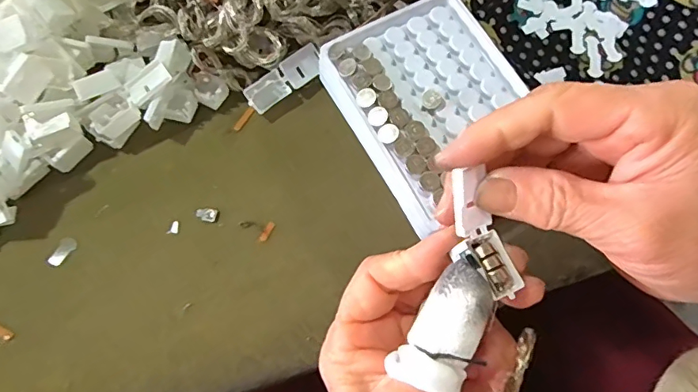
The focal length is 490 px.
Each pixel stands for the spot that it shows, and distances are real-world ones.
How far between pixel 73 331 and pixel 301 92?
0.20 meters

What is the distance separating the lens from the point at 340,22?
315 millimetres

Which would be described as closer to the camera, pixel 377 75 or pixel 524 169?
pixel 524 169

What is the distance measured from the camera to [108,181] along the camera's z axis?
0.30 m

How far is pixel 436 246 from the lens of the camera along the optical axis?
194 mm

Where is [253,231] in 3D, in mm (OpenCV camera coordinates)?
(-57, 21, 290)

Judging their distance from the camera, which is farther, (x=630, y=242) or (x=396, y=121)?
(x=396, y=121)

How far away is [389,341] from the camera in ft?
0.68

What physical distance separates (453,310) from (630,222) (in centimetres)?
6.7

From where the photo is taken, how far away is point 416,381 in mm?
172

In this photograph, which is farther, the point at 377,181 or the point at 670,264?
the point at 377,181

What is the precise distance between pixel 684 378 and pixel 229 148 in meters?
0.34

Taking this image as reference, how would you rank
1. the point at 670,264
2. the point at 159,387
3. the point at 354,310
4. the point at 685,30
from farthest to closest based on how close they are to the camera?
the point at 685,30
the point at 159,387
the point at 354,310
the point at 670,264

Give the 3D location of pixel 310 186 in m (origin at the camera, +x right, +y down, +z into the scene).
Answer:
(-0.024, -0.006, 0.297)

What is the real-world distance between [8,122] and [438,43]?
0.25 m

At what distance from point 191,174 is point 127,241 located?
54mm

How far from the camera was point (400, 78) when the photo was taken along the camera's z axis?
0.29m

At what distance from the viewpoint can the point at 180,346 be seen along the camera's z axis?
0.27 metres

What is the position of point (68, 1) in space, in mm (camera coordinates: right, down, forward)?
(-172, -119, 296)

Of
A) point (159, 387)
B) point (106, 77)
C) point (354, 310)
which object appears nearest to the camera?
point (354, 310)

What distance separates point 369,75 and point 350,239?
0.315ft

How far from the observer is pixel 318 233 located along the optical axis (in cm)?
28.8

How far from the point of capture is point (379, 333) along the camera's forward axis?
20.7 cm
